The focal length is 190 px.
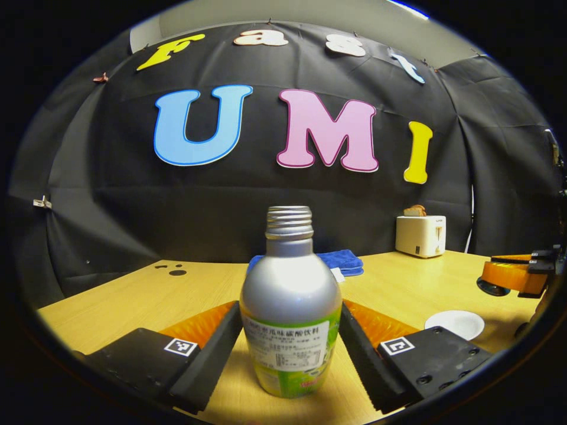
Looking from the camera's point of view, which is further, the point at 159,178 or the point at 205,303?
the point at 159,178

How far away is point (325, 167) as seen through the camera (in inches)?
21.30

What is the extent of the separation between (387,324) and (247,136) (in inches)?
21.42

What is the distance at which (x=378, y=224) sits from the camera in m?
0.611

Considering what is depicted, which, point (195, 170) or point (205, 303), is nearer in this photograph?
point (205, 303)

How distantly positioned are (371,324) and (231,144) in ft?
1.736

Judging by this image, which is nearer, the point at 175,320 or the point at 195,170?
the point at 175,320

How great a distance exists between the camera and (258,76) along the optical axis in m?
0.450

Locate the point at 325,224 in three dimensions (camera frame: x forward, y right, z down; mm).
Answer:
(575, 129, 41)

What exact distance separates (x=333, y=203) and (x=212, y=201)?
1.196 ft

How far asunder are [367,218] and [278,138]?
1.354 ft

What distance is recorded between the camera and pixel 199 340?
0.077 metres

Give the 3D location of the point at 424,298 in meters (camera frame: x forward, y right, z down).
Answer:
(0.261, 0.283, 0.196)

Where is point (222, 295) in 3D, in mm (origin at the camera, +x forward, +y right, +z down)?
(358, -134, 203)

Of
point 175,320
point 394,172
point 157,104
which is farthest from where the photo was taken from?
point 394,172

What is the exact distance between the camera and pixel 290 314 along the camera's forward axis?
0.087 meters

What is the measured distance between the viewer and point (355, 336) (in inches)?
3.39

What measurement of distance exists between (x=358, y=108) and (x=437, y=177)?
1.533 ft

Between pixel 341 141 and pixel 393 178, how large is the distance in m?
0.257

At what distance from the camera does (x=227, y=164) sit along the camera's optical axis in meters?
0.497

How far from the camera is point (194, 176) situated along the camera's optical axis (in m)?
0.491

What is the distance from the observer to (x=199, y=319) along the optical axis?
4.03 inches

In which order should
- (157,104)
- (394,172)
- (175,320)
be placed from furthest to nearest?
(394,172) → (157,104) → (175,320)
